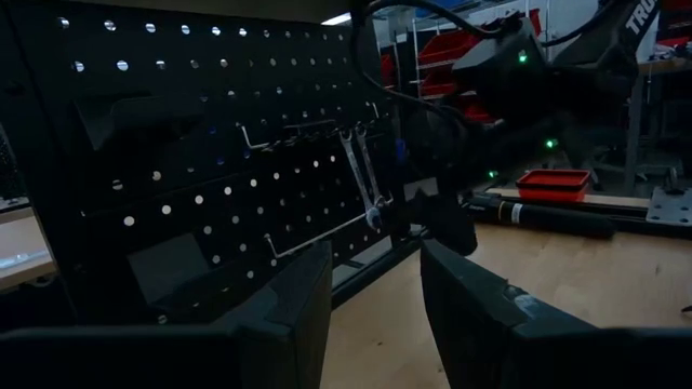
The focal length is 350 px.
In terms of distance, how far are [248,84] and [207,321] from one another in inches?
9.94

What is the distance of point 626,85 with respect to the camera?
0.313m

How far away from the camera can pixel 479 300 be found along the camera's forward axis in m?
0.070

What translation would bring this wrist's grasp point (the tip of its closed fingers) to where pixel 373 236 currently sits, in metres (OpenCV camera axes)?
(0.028, 0.040, 0.425)

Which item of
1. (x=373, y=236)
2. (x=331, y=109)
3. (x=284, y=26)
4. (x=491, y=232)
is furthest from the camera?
(x=491, y=232)

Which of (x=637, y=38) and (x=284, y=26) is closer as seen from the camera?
(x=637, y=38)

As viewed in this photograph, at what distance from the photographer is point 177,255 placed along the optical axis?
0.328m

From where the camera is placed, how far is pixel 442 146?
33.6cm

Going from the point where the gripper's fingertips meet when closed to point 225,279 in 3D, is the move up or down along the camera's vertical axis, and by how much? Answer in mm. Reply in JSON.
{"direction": "down", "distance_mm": 67}

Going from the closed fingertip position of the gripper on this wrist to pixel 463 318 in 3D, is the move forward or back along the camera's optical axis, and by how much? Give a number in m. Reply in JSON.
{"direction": "back", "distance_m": 0.033}

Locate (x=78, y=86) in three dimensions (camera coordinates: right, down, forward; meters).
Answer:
(-0.213, -0.087, 0.273)

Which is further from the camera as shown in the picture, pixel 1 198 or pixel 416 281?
pixel 1 198

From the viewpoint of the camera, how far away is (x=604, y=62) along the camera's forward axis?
0.313 m

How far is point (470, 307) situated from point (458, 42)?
3.574 m

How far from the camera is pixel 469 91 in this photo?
349 mm

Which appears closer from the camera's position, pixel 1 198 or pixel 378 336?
pixel 378 336

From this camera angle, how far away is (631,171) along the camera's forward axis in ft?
7.256

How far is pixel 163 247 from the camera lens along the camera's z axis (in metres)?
0.319

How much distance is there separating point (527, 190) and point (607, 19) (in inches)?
16.00

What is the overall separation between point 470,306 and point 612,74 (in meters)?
0.344

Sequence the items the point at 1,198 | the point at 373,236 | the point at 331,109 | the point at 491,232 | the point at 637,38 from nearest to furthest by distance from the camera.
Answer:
the point at 637,38 < the point at 331,109 < the point at 373,236 < the point at 491,232 < the point at 1,198

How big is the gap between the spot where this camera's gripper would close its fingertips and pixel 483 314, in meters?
0.045

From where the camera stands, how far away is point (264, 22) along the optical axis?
0.400 metres

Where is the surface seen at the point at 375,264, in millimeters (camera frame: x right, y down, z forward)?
(40, 100, 524)

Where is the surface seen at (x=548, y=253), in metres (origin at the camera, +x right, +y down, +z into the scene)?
(0.295, 0.083, 0.513)

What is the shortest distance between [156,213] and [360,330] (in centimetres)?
25.0

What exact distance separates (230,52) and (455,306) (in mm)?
370
